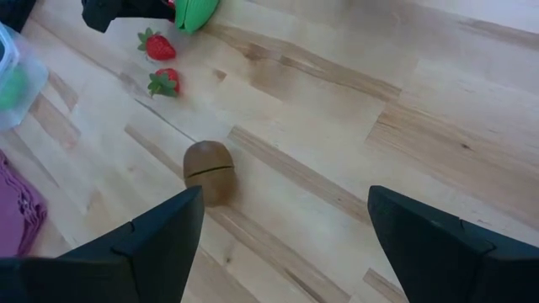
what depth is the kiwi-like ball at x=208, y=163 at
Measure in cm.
25.4
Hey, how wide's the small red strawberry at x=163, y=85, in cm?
3.2
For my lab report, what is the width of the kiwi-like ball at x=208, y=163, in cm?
4.7
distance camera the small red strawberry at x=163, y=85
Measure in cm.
32.0
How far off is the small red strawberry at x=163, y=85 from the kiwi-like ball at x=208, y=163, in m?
0.129
